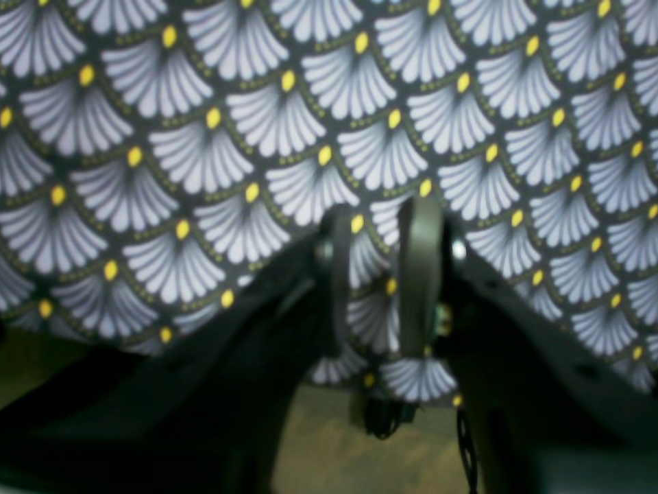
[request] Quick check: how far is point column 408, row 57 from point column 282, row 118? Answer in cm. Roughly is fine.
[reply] 5
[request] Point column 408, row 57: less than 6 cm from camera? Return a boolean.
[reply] false
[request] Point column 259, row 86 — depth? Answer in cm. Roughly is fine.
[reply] 13
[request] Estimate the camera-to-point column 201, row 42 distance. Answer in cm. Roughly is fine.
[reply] 13
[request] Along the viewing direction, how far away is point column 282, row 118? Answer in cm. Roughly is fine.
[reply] 14
